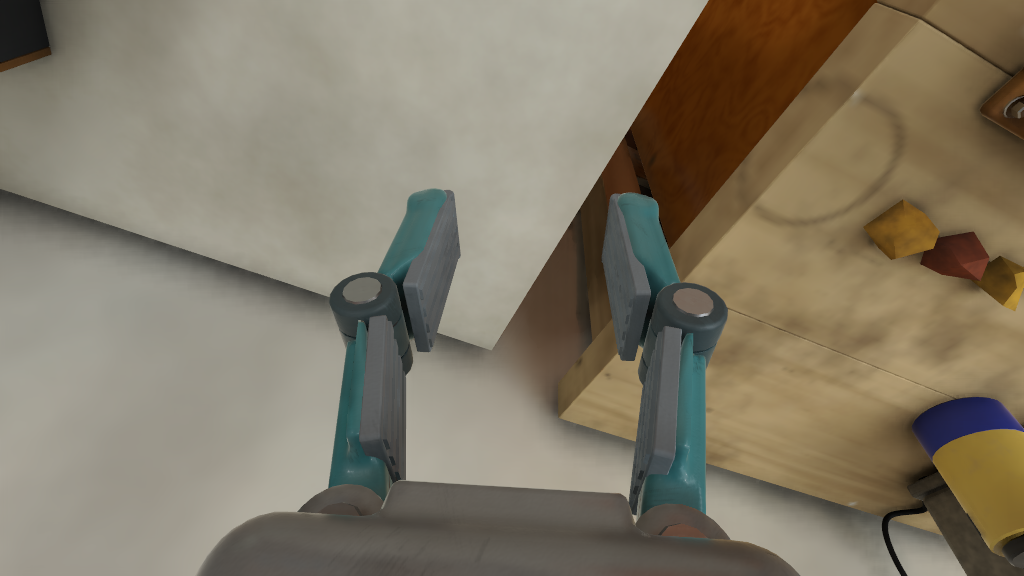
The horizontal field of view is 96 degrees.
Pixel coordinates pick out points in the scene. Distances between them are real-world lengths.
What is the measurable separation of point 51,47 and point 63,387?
0.796 feet

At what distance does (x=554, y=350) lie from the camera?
581mm

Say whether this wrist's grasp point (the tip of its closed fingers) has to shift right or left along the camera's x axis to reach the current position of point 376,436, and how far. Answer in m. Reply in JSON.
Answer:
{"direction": "left", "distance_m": 0.028}

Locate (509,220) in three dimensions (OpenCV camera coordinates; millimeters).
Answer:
(-2, -58, 398)

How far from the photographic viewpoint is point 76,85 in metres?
0.344

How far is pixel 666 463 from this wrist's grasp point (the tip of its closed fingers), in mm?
74

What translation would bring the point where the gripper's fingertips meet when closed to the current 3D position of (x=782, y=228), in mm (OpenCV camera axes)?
(179, -30, 182)

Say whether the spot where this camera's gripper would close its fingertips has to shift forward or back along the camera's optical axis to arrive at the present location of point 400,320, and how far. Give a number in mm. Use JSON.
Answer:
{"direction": "back", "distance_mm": 28}

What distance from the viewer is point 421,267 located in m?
0.112

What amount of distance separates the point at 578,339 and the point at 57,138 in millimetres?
544

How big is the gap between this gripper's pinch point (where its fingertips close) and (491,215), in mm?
266

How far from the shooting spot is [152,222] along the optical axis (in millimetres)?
424

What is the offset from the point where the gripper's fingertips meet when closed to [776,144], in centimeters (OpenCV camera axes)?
(16.8, -8.3, 17.0)

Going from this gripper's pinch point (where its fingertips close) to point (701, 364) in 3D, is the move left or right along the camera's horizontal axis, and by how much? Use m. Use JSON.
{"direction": "right", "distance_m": 0.034}

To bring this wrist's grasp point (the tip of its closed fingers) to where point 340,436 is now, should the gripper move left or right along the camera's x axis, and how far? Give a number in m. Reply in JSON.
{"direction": "left", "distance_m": 0.036}

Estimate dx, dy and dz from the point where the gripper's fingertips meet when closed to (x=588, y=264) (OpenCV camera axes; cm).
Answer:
(9.9, -2.1, 50.2)

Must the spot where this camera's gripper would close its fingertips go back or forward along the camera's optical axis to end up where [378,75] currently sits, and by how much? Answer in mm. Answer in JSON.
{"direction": "forward", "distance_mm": 190}

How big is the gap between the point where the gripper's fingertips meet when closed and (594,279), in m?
0.474

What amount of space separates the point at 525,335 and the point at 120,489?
1.289 feet

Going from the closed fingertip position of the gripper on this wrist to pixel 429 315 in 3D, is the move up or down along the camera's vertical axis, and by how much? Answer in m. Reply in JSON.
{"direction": "down", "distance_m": 0.018}
